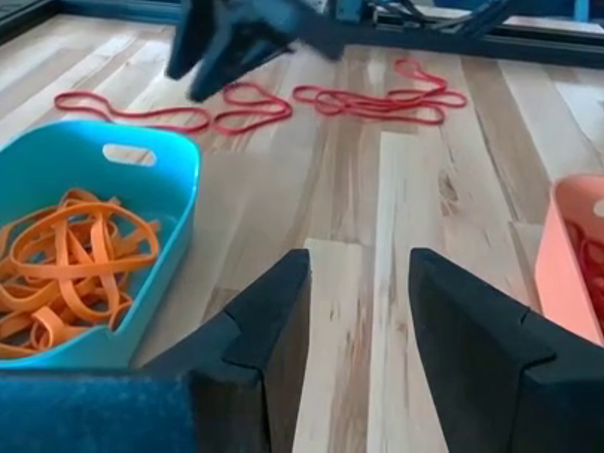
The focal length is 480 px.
Input: need to line the fingers up with the teal-green basket at (x=148, y=187), which way, left or right?
(1) right (2) left
Output: 2
Input: In the approach direction, what's the distance between the fingertips and the teal-green basket at (x=148, y=187)?
(1) 17.8 centimeters (2) 27.7 centimeters (3) 42.9 centimeters
Output: 1
